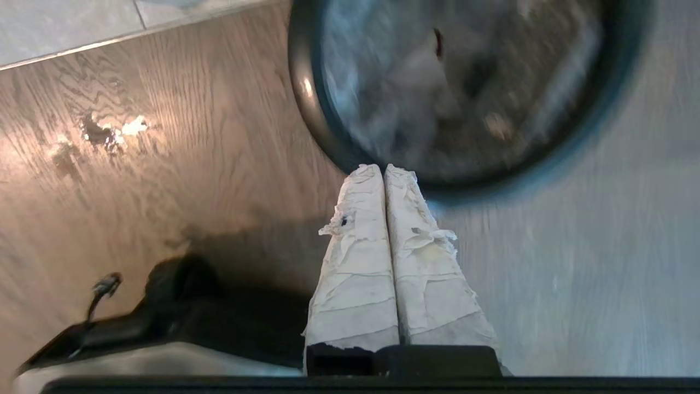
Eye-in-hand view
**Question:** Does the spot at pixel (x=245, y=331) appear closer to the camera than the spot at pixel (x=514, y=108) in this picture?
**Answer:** No

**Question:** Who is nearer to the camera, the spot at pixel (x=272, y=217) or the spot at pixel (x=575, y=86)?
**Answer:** The spot at pixel (x=575, y=86)

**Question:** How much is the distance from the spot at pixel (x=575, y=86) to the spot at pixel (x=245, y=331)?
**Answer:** 17.9 inches

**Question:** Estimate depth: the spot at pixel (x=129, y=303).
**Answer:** 29.0 inches

